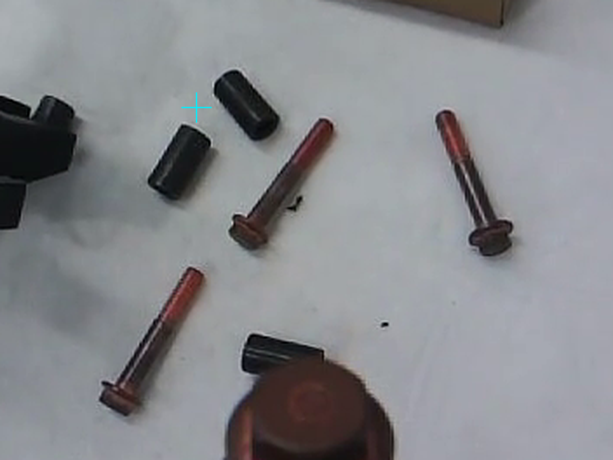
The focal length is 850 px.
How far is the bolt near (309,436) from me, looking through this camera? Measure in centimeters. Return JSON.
{"estimate_cm": 8.4}

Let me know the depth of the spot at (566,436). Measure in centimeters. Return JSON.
{"estimate_cm": 36.8}

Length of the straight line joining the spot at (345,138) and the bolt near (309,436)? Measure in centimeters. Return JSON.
{"estimate_cm": 35.4}

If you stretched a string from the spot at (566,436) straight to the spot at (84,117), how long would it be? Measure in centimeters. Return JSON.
{"estimate_cm": 28.9}

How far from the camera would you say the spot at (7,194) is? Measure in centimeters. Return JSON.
{"estimate_cm": 39.3}

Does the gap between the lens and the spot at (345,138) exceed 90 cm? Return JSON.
{"estimate": false}

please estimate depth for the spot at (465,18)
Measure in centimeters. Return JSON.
{"estimate_cm": 43.6}

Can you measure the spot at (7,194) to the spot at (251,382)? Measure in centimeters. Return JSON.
{"estimate_cm": 14.2}

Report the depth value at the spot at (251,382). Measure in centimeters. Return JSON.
{"estimate_cm": 39.7}

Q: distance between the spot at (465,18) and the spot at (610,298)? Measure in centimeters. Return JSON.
{"estimate_cm": 15.7}

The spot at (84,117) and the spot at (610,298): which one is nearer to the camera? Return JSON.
{"estimate": "spot at (610,298)"}

